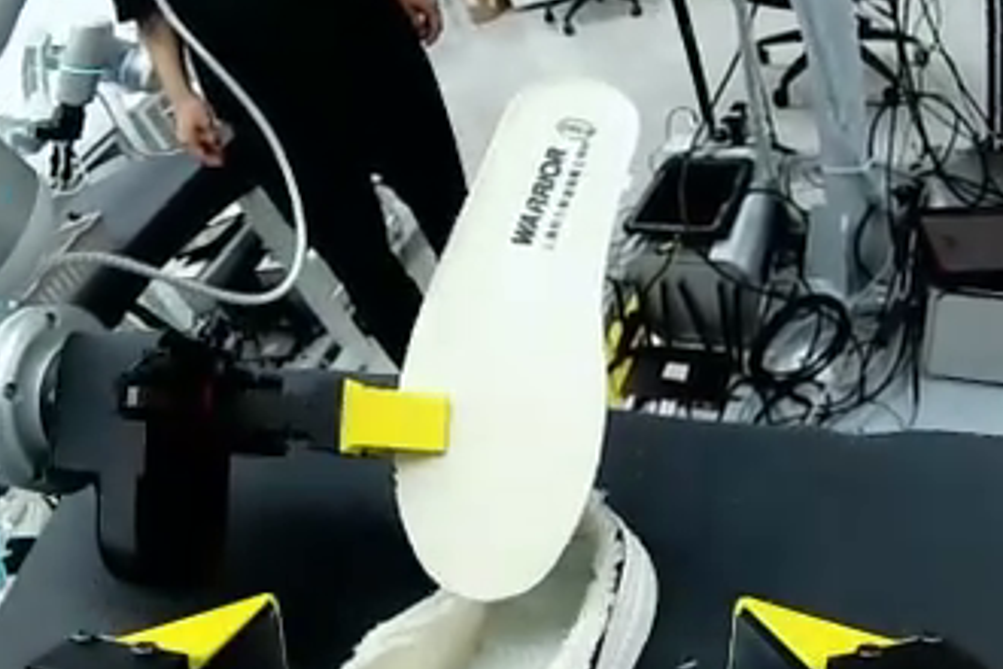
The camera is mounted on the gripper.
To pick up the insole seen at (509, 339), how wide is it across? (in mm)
74 mm
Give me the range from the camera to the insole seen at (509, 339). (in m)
0.244 m
